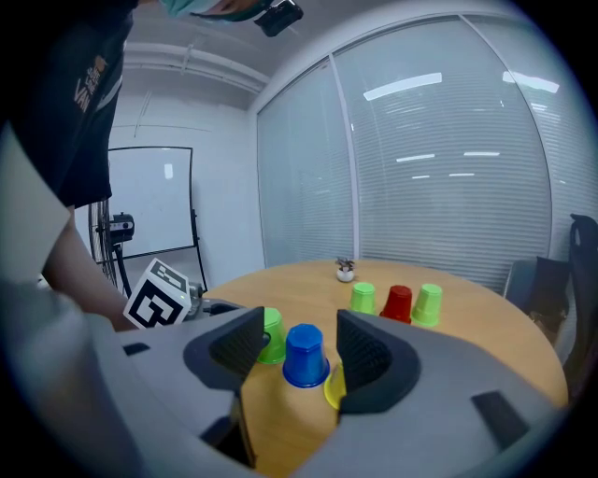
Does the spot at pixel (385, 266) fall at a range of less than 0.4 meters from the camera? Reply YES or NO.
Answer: NO.
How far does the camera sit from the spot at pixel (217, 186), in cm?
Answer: 134.8 centimeters.
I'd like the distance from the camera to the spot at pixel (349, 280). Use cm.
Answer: 47.9 centimeters.
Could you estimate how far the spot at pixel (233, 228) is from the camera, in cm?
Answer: 146.7 centimeters.
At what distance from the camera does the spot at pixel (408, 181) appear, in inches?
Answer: 22.7 inches.
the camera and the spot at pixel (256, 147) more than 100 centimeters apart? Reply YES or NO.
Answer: YES.
